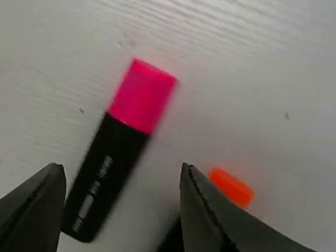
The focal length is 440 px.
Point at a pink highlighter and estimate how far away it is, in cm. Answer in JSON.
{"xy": [118, 166], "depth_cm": 23.4}
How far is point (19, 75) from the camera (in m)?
0.247
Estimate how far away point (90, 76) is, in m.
0.242
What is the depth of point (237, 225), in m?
0.093
